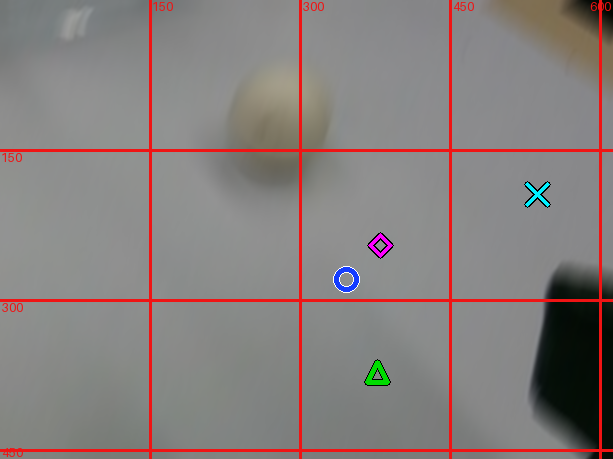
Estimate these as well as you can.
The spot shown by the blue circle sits 21cm from the camera.
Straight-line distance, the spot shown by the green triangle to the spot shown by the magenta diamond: 5cm.
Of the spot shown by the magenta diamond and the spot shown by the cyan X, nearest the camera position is the spot shown by the magenta diamond.
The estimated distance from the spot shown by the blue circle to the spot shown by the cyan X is 10cm.
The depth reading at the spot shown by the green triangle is 19cm.
